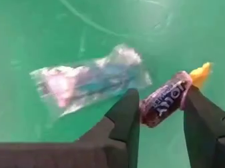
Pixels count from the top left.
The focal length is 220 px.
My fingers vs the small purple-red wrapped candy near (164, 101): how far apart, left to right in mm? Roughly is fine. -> The horizontal offset in the image from the tool tip to the small purple-red wrapped candy near (164, 101) is 1 mm to the right.
